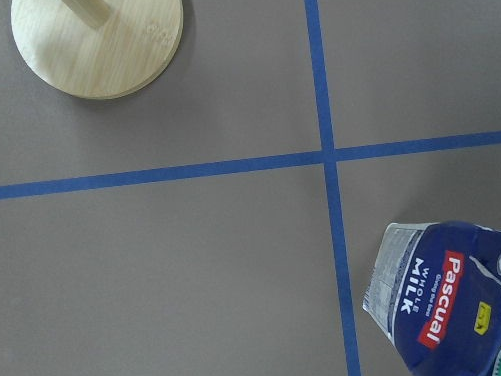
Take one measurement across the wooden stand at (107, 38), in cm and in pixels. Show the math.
True span ≈ 12.3 cm
Opposite edges: (15, 38), (179, 38)
Span in the image = 179 - 15 = 164 px
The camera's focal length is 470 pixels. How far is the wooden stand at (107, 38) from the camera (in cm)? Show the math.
Distance from the camera = focal length × true span / span in the image = 470 × 12.3 / 164 = 35.2 cm
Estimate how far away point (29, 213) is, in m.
0.355
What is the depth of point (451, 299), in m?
0.213
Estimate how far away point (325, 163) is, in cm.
36.3
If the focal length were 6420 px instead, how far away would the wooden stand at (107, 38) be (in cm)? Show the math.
Distance from the camera = focal length × true span / span in the image = 6420 × 12.3 / 164 = 481.5 cm
